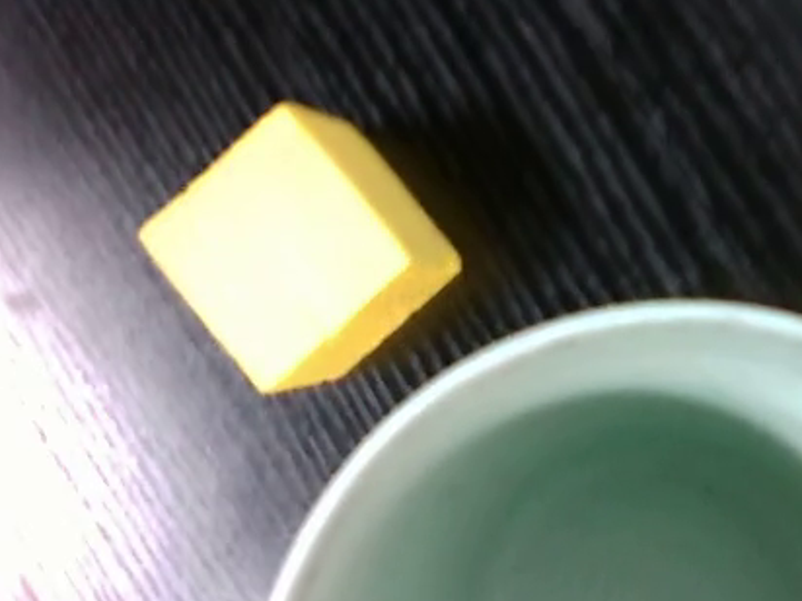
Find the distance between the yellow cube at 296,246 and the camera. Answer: 20.9 centimeters
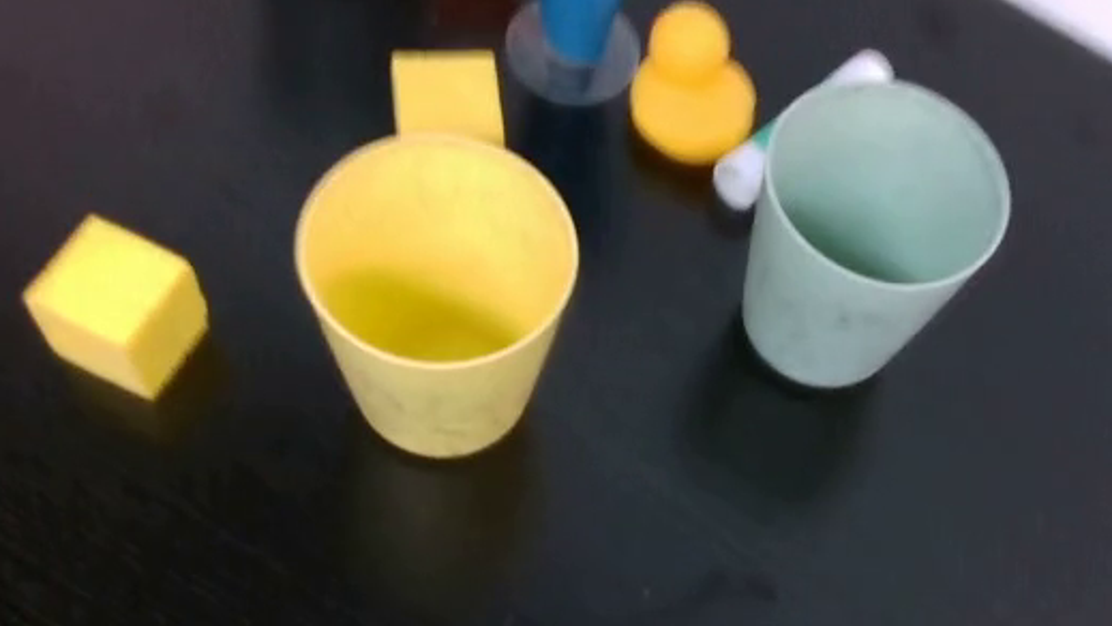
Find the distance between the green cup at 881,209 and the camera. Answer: 46.7 centimeters
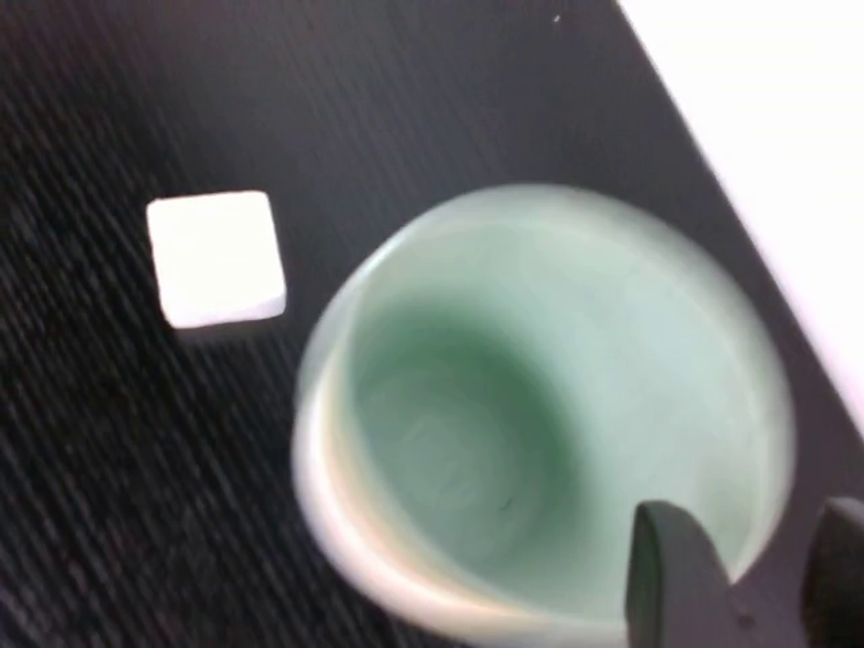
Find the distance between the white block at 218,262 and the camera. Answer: 26.8 centimeters
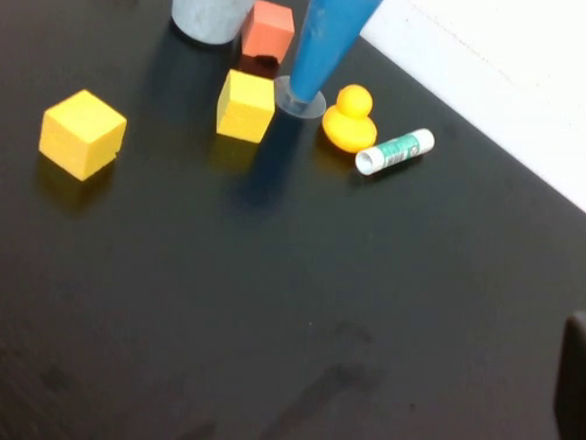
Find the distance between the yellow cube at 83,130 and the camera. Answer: 44.3 centimeters
